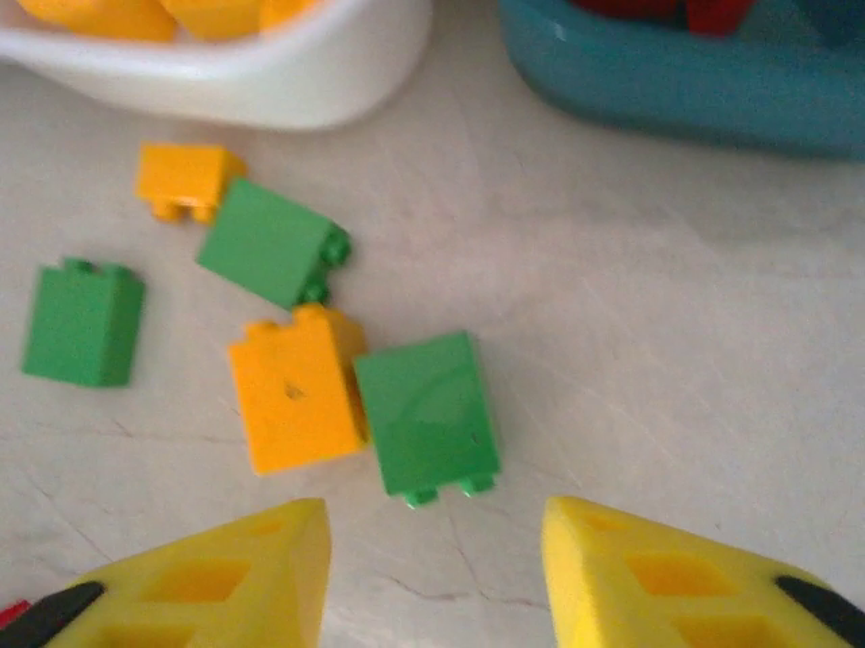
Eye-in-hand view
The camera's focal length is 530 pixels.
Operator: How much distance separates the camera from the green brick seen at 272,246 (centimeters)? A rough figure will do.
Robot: It's about 17 cm away.
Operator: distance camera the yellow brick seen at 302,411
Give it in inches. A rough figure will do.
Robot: Estimated at 6 in.
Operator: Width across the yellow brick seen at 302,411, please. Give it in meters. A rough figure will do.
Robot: Approximately 0.03 m.
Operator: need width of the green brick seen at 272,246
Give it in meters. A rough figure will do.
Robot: I'd put it at 0.04 m.
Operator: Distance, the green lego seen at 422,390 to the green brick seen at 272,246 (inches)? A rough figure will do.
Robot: approx 3 in
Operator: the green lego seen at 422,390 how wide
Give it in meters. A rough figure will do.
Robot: Best guess: 0.03 m.
